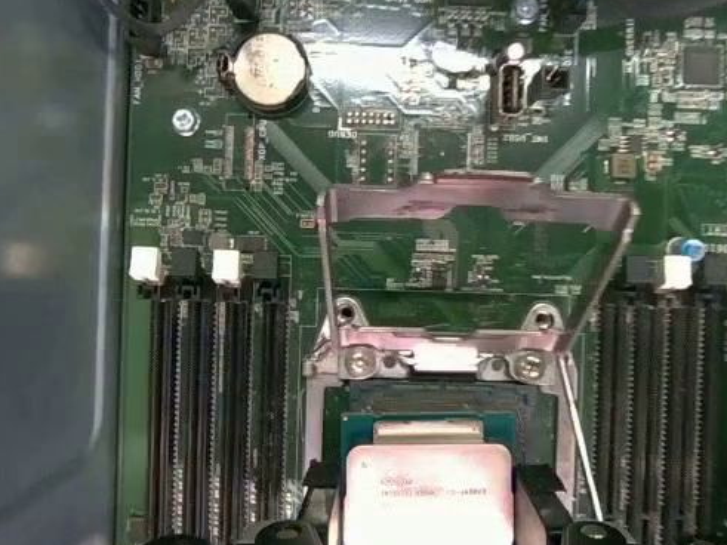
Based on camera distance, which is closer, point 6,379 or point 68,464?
point 6,379

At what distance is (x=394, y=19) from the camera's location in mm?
165

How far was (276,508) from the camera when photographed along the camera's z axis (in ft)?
0.548

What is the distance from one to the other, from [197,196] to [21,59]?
0.055 m

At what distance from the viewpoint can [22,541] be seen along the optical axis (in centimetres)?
13.2

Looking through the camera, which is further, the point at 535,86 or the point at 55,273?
the point at 535,86

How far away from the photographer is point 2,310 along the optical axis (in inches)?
4.79

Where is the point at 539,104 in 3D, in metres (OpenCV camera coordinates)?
(0.050, -0.048, 0.164)

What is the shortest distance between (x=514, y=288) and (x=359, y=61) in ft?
0.256

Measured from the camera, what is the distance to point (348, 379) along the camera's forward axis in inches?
6.41

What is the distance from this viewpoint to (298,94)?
16.1 cm

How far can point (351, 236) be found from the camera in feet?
0.545

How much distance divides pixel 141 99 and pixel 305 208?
0.182 ft

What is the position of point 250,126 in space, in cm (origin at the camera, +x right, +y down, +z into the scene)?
(-3.2, -4.1, 16.7)

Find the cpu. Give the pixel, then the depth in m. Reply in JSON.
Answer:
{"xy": [427, 513], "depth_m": 0.144}

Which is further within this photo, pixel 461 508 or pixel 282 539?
pixel 461 508

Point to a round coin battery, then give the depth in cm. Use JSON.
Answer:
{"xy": [267, 68], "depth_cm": 16.1}

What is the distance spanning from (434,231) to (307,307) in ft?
0.137

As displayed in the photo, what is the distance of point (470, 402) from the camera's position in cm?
16.2
